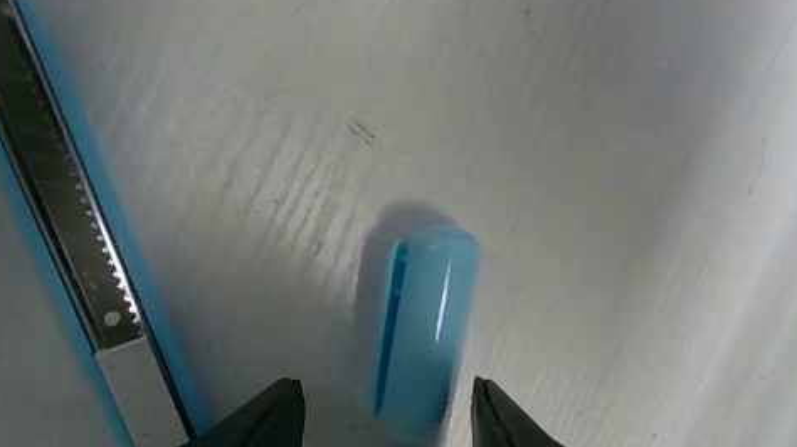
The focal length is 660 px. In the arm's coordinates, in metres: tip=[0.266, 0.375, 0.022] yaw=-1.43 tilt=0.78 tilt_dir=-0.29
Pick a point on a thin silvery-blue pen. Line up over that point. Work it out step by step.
Thin silvery-blue pen: pixel (426, 330)
Going straight down, the gripper lands at: (377, 389)
Gap right in the picture ≈ 0.007 m
Gap up in the picture ≈ 0.016 m
Picture right, in the arm's axes = (cos(yaw), sin(yaw)) = (cos(-1.43), sin(-1.43)) = (0.140, -0.990)
Picture up, in the arm's axes = (-sin(yaw), cos(yaw)) = (0.990, 0.140)
Move = gap right × picture right + gap up × picture up = 0.007 × (0.140, -0.990) + 0.016 × (0.990, 0.140) = (0.017, -0.005) m
Goal = tip + move = (0.266, 0.375) + (0.017, -0.005) = (0.283, 0.370) m
Length of the move = √(0.017² + (-0.005)²) = 0.018 m
Lined up before moving (within 0.02 m)? 0.018 < 0.02, so yes
